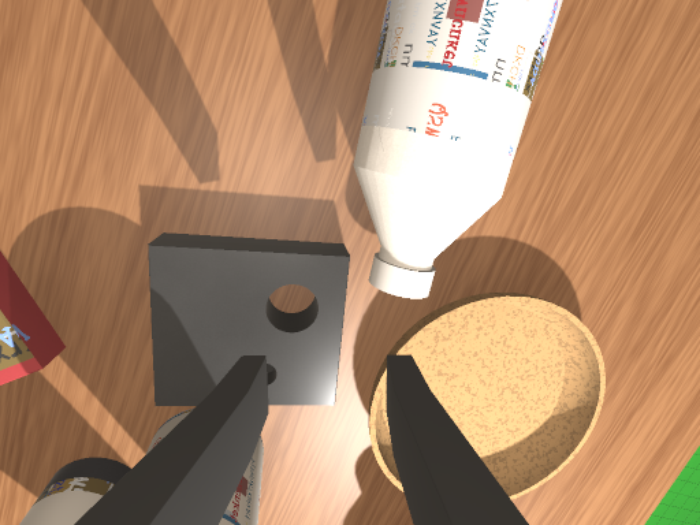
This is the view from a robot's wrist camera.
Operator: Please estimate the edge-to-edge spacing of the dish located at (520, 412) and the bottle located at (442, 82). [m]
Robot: about 0.02 m
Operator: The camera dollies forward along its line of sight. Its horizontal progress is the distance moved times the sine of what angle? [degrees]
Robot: about 19°
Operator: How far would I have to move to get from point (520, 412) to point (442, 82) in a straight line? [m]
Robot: about 0.22 m
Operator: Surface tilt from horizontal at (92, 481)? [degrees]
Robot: about 89°
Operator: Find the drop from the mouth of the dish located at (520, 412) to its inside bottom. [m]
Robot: about 0.02 m
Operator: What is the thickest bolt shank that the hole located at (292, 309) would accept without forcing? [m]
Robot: about 0.03 m
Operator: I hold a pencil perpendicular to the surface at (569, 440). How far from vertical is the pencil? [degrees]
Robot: about 79°
